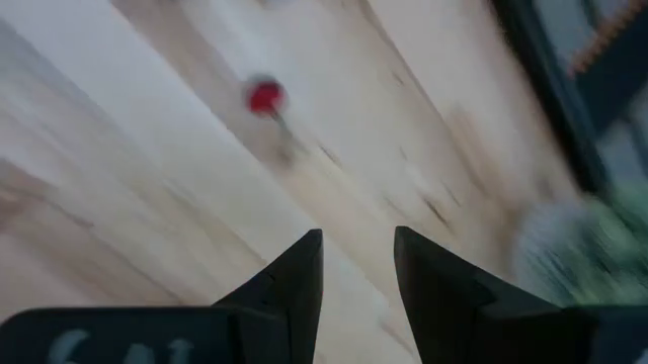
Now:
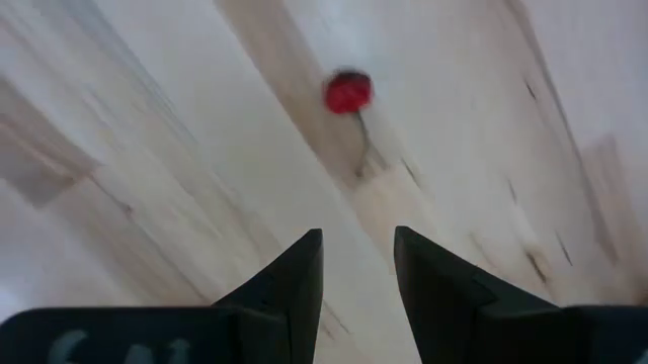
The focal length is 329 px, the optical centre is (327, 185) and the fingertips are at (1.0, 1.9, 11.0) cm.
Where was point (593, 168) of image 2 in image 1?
[454, 128]
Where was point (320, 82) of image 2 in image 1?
[241, 91]
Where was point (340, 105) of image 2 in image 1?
[261, 106]
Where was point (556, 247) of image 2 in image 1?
[444, 192]
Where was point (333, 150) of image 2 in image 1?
[261, 143]
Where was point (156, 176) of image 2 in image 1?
[111, 189]
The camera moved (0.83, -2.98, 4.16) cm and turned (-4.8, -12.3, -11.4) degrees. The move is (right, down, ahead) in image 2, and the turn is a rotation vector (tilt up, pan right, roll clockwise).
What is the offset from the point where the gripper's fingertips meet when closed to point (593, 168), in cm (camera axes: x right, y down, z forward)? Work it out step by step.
Same point in image 1: (454, 128)
Lens distortion: small
Corrected for the turn = (454, 128) rotated by (4.8, 12.3, 11.4) degrees = (560, 128)
Disparity in y = 128 - 168 = -40 px
Pixels from centre = 128 - 185 = -57 px
Depth = (focal length * move down - pixels from centre * move ahead) / disparity = (329 * (-2.98) - (-57) * 4.16) / (-40) = (-980.42 - (-237.12)) / (-40) = -743.3 / (-40) = 18.6 cm
Right of the camera ~ 15.3 cm
Down from the camera ~ -1.0 cm
Offset = (right, down, depth) - fingertips = (15.3, -1.0, 18.6) - (1.0, 1.9, 11.0) = (14.3, -2.9, 7.6) cm
Between the fingers? no
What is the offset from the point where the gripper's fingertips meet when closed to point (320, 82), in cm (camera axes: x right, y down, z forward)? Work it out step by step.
Same point in image 1: (241, 91)
Lens distortion: small
Corrected for the turn = (241, 91) rotated by (4.8, 12.3, 11.4) degrees = (335, 55)
Disparity in y = 55 - 82 = -27 px
Pixels from centre = 55 - 185 = -130 px
Depth = (focal length * move down - pixels from centre * move ahead) / disparity = (329 * (-2.98) - (-130) * 4.16) / (-27) = (-980.42 - (-540.8)) / (-27) = -439.62 / (-27) = 16.3 cm
Right of the camera = (x - centre x) * depth / focal length = (320 - 327) * 16.3 / 329 = -0.3 cm
Down from the camera = (y - centre y) * depth / focal length = (82 - 185) * 16.3 / 329 = -5.1 cm
Offset = (right, down, depth) - fingertips = (-0.3, -5.1, 16.3) - (1.0, 1.9, 11.0) = (-1.3, -7.0, 5.3) cm
Between the fingers? no
